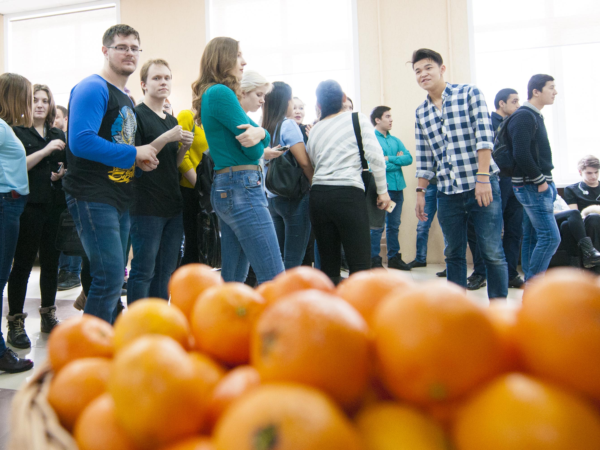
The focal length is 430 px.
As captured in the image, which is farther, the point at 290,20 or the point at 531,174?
the point at 290,20

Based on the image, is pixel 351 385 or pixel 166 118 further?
pixel 166 118

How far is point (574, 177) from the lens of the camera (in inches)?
206

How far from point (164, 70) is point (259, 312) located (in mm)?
1853

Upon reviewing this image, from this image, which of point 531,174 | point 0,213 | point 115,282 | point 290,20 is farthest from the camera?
point 290,20

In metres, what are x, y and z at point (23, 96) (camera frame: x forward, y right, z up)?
(2.04, -1.29, 0.60)

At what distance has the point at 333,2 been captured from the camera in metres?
5.30

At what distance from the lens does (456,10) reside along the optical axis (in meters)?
4.87

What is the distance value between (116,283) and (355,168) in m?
1.06

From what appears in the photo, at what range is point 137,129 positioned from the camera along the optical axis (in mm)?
1895

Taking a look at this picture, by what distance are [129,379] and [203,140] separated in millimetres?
2105

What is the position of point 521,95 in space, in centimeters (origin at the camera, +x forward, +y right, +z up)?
(520, 271, 158)

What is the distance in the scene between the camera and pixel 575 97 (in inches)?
202

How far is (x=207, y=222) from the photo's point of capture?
2.27m

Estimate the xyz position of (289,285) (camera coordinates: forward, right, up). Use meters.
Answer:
(0.53, -0.01, -0.07)

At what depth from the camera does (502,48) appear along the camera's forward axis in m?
5.01

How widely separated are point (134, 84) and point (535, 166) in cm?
505

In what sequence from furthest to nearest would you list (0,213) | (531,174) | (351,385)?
(531,174) > (0,213) > (351,385)

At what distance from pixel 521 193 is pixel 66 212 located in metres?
2.51

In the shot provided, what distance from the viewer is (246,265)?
1.86 metres

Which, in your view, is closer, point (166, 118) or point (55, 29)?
point (166, 118)

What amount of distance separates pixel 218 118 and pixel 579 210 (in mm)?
3830

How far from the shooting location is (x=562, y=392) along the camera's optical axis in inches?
12.9
